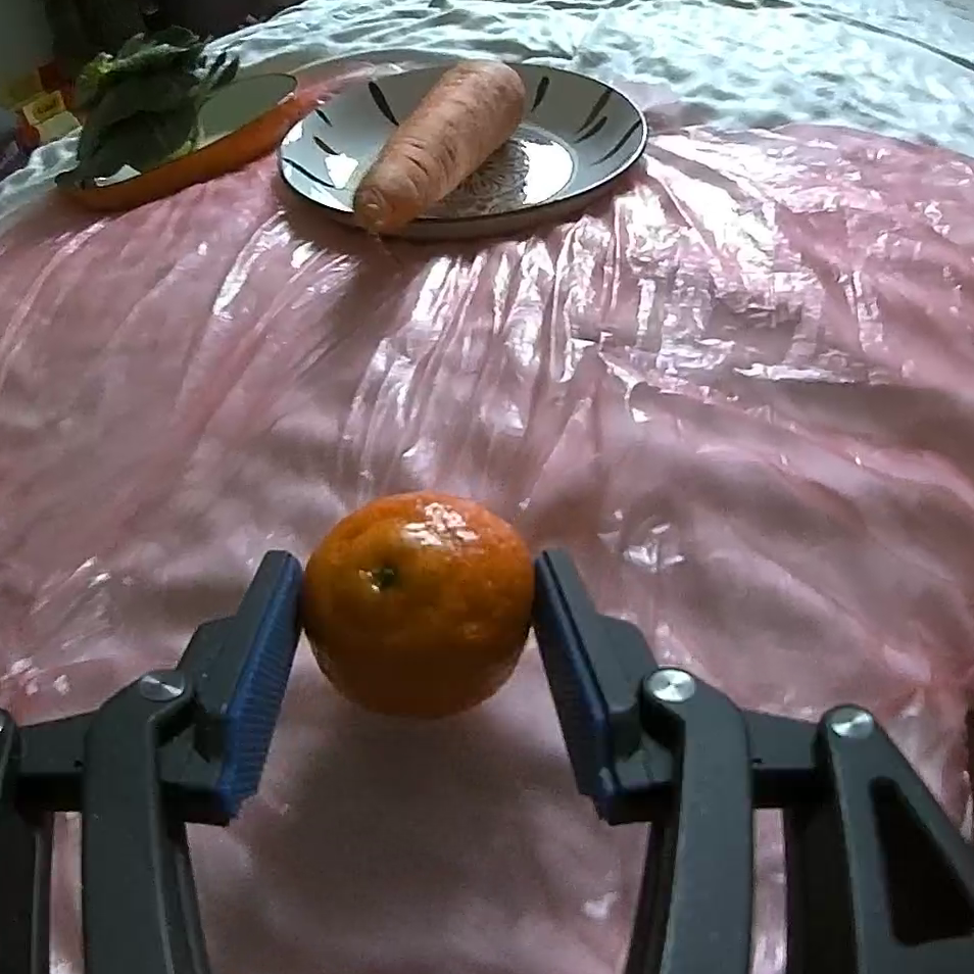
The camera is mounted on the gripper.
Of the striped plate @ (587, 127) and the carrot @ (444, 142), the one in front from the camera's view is the carrot.
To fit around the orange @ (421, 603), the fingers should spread 4.0 centimeters.
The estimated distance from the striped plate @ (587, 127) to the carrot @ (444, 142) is 11.1 centimeters.
